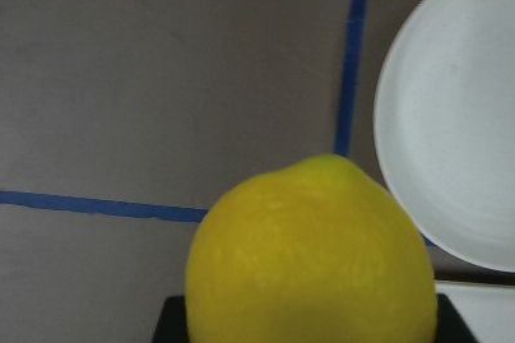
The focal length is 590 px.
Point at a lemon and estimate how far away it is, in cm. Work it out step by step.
Location: (311, 301)
Opposite edges: (186, 286), (434, 286)
Span in pixels = 434 - 186 = 248 px
Real span ~ 5.9 cm
Depth = focal length * real span / span in pixels = 590 * 5.9 / 248 = 14.0 cm
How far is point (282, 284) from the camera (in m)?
0.128
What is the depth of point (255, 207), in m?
0.138
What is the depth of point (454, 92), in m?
0.372
